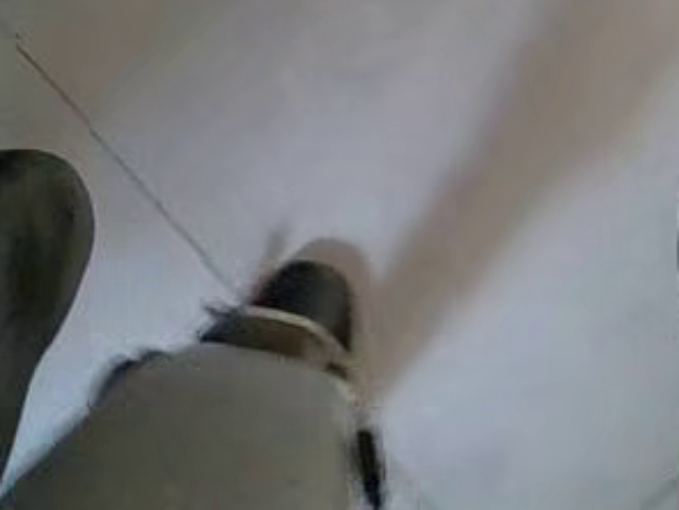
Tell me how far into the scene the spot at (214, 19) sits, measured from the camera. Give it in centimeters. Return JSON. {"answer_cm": 60.3}
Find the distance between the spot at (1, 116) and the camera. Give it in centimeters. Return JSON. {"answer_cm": 60.5}
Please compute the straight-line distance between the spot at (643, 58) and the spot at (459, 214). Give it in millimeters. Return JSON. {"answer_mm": 162}
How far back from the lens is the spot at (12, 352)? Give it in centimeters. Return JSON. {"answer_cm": 8.6}
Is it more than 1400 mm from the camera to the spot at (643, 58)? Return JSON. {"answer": false}
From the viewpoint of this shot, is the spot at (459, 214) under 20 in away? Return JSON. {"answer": false}
